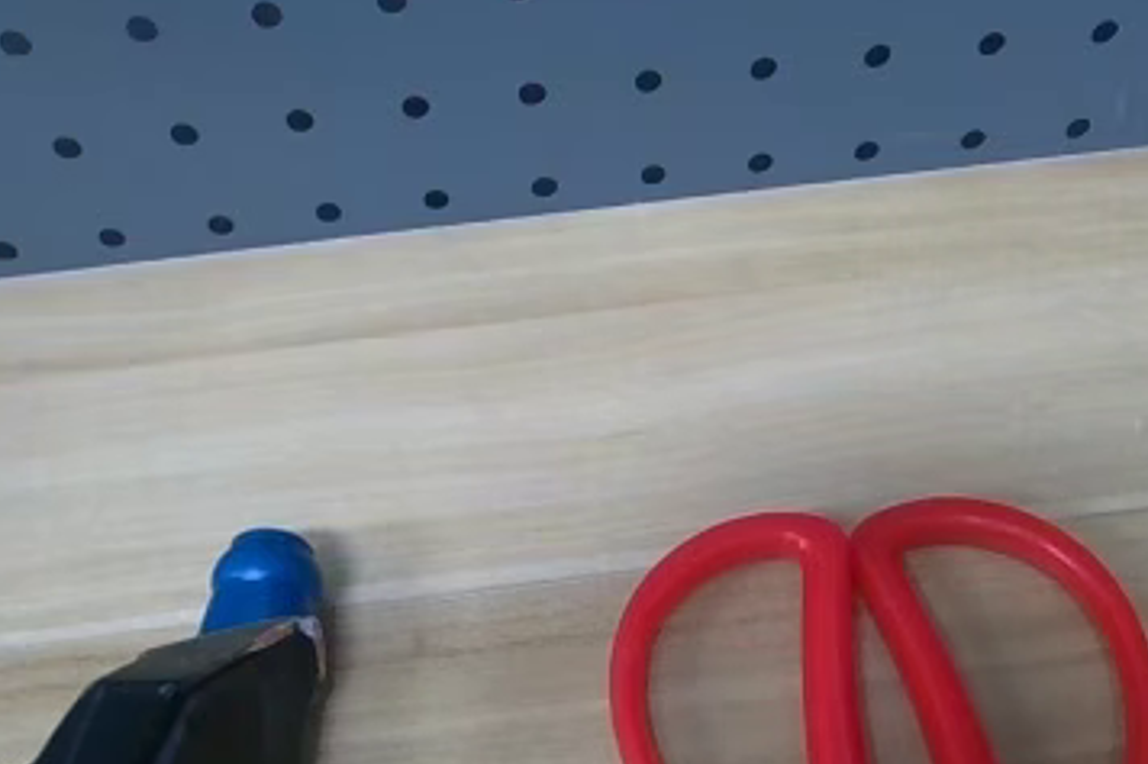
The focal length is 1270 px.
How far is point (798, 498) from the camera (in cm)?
23.9
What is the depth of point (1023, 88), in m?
0.267
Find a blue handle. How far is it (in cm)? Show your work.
Pixel: (269, 578)
Edge pixels: (213, 584), (318, 566)
Apparent span = √((318 − 213)² + (584 − 566)²) = 107 px
Physical span ≈ 1.8 cm
Depth = focal length × physical span ÷ apparent span = 1270 × 1.8 ÷ 107 = 21.4 cm
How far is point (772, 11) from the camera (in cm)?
24.8
